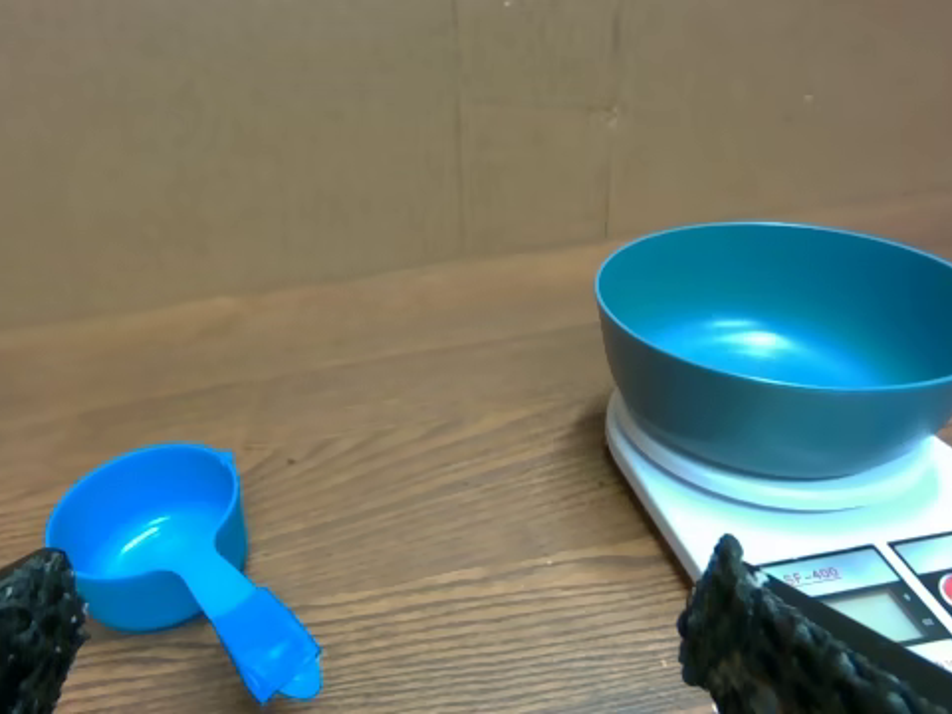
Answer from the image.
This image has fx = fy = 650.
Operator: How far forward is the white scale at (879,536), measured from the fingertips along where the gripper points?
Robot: 13.9 centimeters
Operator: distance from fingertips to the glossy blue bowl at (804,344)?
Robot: 34.8 centimeters
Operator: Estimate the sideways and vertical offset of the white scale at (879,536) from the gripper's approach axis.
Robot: right: 20.5 centimeters and down: 11.4 centimeters
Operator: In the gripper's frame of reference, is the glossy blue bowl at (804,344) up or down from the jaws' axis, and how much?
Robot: down: 7.7 centimeters
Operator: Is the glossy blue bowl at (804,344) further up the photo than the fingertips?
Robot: yes
